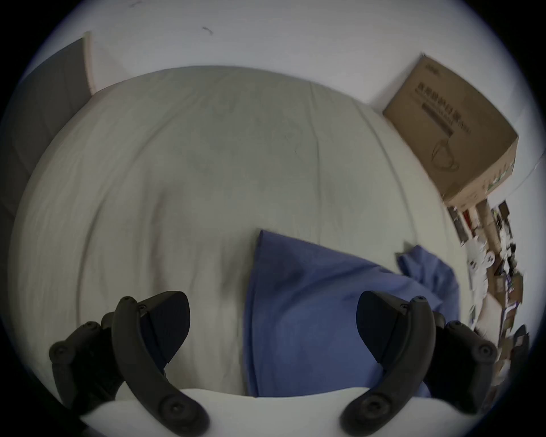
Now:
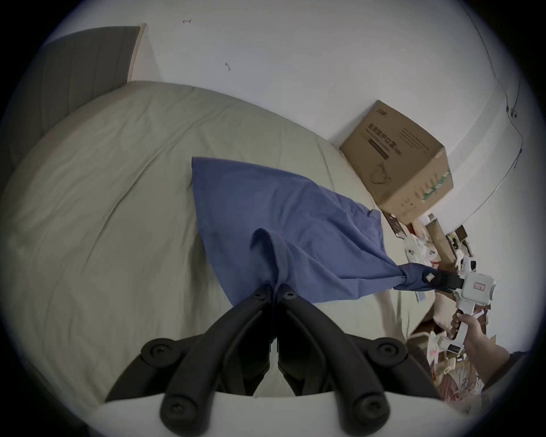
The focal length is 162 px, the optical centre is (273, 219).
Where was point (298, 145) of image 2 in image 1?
[340, 124]
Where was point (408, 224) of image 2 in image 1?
[464, 212]
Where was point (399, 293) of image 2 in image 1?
hidden
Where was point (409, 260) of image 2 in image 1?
[468, 276]
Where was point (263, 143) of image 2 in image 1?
[282, 139]
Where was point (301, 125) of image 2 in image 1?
[330, 87]
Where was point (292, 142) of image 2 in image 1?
[330, 121]
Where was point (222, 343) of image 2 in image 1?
on the gripper
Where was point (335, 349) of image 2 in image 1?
on the gripper
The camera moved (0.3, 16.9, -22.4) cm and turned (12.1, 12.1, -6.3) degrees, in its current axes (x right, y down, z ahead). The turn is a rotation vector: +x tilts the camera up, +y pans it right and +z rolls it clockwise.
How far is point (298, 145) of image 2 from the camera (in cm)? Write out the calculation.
Match in image 1: (340, 124)
Lens distortion: too large to triangulate
Estimated depth ~ 63.3 cm
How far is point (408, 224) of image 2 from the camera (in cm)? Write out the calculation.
Match in image 1: (464, 212)
Lens distortion: too large to triangulate
Estimated depth ~ 94.3 cm
